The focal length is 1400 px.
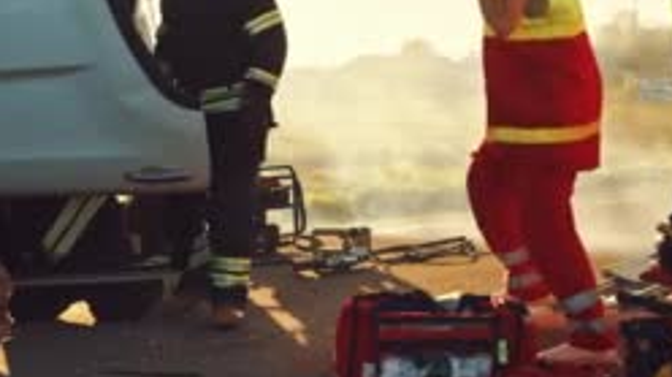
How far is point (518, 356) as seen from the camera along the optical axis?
431 cm

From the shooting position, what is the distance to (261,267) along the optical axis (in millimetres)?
7614

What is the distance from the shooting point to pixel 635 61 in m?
13.5

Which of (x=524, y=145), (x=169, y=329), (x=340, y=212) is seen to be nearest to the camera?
(x=524, y=145)

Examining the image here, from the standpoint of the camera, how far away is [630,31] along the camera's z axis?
14626 mm

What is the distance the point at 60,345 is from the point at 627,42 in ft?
32.4

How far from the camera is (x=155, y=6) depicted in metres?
6.89

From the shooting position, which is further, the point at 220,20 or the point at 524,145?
the point at 220,20

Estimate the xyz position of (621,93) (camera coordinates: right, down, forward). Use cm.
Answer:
(268, -89, 1322)

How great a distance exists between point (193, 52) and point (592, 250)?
3379 mm

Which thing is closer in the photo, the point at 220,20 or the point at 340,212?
the point at 220,20

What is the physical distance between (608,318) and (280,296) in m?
1.66

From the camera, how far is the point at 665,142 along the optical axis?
1312 centimetres

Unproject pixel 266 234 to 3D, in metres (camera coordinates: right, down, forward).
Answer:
(-0.38, 0.25, 7.80)

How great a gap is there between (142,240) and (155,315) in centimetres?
36

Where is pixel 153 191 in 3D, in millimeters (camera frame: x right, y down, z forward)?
(-718, 10, 5498)

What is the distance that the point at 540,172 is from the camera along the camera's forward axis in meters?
4.72

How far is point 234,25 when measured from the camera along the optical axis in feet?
19.0

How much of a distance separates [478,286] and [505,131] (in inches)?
79.2

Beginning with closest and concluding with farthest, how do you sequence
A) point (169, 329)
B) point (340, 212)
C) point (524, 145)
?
point (524, 145) → point (169, 329) → point (340, 212)

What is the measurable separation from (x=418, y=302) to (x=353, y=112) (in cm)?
1178

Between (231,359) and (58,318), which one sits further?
(58,318)

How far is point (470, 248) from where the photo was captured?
793cm
